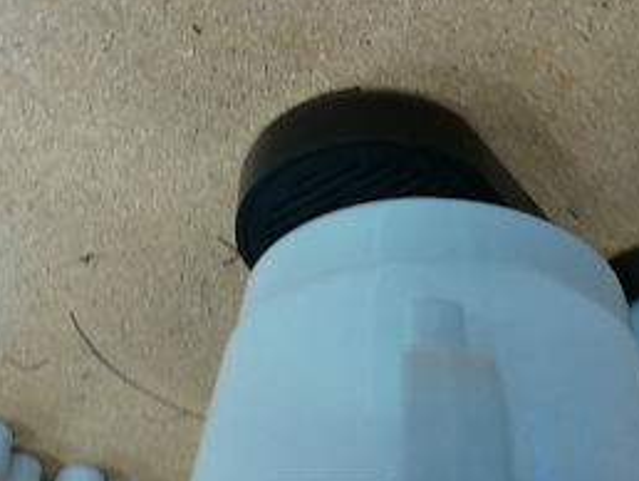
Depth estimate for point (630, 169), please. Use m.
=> 0.341 meters
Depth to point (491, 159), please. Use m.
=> 0.323 meters
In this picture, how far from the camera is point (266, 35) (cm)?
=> 29.2 centimeters
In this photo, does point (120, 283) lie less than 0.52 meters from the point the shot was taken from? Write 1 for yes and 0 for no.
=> 1
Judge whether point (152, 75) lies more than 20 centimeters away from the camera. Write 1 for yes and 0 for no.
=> 1
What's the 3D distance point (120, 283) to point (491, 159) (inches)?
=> 8.3 inches
